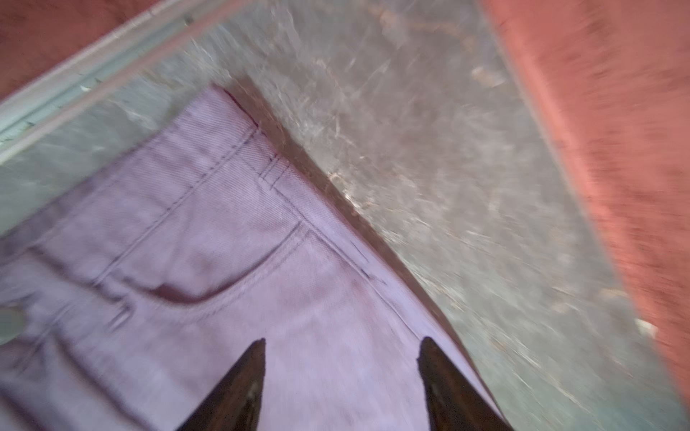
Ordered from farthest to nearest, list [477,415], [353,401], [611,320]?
1. [611,320]
2. [353,401]
3. [477,415]

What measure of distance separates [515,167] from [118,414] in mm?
366

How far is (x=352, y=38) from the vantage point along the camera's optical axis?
19.3cm

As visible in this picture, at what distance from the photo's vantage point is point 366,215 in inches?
7.84

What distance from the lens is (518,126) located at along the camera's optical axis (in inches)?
9.48

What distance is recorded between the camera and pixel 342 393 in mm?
196

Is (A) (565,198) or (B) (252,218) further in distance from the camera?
(A) (565,198)

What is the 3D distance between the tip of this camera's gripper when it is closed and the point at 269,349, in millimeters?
110

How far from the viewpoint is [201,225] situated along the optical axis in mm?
165

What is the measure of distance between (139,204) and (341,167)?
0.452ft

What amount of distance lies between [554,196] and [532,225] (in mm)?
42

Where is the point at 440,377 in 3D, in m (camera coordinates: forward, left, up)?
(0.075, -0.030, -0.048)

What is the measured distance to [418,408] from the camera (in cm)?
21.6

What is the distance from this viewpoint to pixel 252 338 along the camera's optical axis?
0.578 ft

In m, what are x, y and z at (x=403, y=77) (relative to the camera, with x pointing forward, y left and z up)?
(0.206, -0.051, 0.109)

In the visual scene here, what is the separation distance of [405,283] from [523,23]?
25.7cm

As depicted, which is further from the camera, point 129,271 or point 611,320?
point 611,320

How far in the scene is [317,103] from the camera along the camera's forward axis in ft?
0.612

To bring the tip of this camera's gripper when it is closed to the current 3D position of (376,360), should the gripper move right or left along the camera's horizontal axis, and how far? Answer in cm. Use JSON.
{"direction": "right", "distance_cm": 2.8}

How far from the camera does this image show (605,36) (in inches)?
7.69

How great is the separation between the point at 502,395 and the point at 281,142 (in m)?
0.309

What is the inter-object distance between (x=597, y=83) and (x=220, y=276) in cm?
35.1

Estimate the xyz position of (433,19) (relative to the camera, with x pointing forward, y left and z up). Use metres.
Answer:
(0.212, -0.080, 0.159)

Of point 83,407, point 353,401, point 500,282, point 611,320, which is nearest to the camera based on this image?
point 83,407

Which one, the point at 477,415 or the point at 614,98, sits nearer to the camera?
the point at 477,415

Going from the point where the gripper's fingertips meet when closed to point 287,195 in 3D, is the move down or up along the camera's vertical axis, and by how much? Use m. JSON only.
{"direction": "up", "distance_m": 0.063}

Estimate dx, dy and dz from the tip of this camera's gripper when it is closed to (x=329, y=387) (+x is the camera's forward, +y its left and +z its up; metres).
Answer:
(0.097, 0.011, -0.079)
